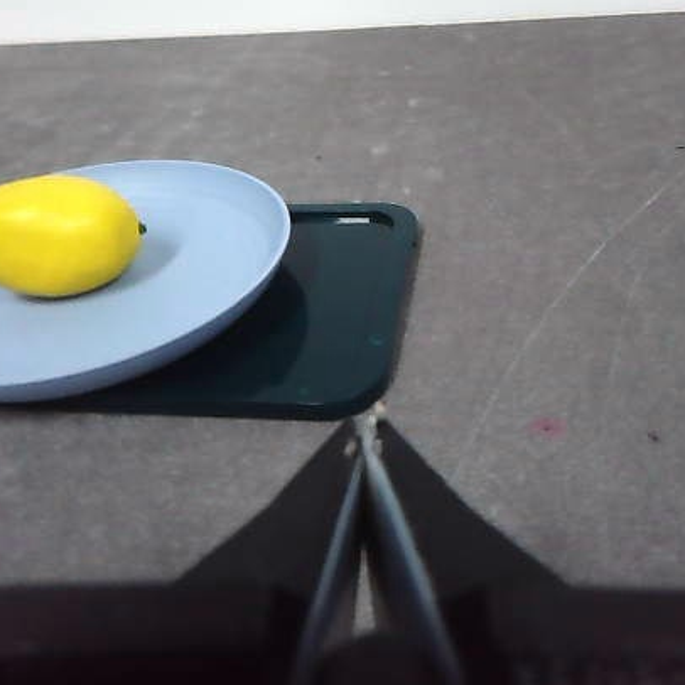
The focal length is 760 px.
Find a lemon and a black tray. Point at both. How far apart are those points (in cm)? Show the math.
Lemon: pixel (49, 235), depth ≈ 34.0 cm
Black tray: pixel (311, 353), depth ≈ 32.9 cm
Gap in the image plane ≈ 12.8 cm
Depth gap = 34.0 - 32.9 = 1.1 cm
Total distance = sqrt(gap in the image plane^2 + depth gap^2) = sqrt(12.8^2 + 1.1^2) = 12.8 cm
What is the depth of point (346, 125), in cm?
54.8
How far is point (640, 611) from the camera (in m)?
0.06
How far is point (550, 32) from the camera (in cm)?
68.1
